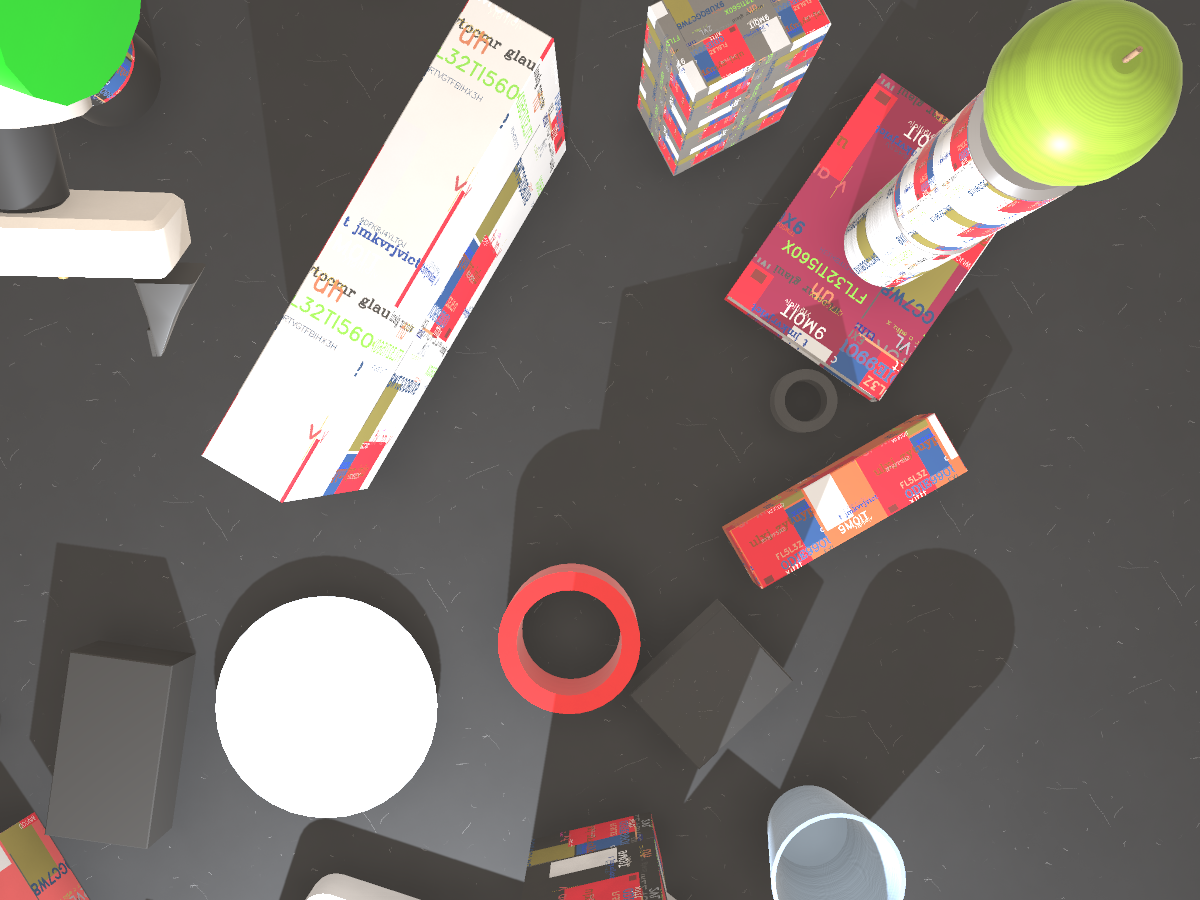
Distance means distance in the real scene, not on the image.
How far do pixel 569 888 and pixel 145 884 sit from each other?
13.68 inches

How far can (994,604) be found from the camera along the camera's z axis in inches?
27.95

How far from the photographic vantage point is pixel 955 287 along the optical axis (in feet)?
2.262

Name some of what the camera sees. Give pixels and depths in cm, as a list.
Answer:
- book (815, 265): 68.9 cm

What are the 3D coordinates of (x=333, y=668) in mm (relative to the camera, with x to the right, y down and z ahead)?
(-205, 168, 706)

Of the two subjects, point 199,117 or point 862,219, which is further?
point 199,117

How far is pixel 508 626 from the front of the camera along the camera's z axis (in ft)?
2.171

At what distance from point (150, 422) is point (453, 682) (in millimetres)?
309

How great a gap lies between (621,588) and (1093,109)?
0.445 meters

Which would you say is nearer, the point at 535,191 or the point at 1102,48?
the point at 1102,48

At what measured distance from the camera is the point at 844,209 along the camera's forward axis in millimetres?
689

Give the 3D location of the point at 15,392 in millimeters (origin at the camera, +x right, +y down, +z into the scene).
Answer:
(-453, -45, 710)

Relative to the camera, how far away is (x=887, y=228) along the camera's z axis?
1.932 ft

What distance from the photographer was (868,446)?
691 millimetres

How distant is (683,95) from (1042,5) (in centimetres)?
34.5

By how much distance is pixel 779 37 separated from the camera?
21.57 inches

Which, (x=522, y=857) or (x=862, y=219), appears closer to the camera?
(x=862, y=219)

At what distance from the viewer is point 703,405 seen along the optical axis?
2.330 ft
